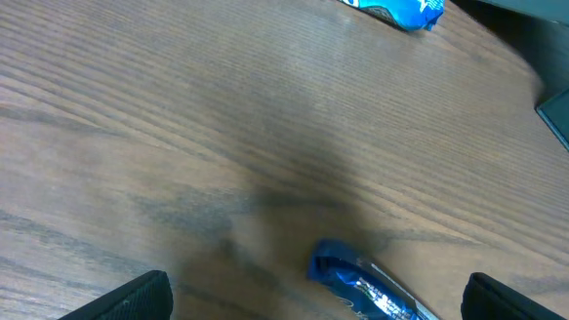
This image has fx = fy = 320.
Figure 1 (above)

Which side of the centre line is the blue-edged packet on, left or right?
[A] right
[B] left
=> A
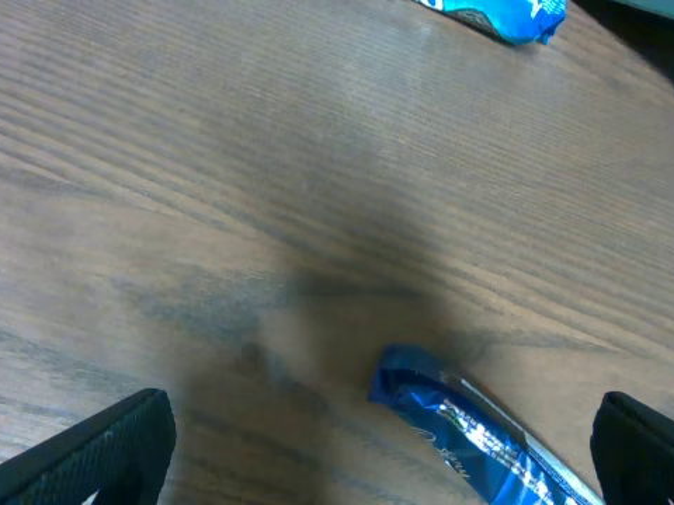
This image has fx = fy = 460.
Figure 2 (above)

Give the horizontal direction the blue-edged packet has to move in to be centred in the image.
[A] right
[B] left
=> B
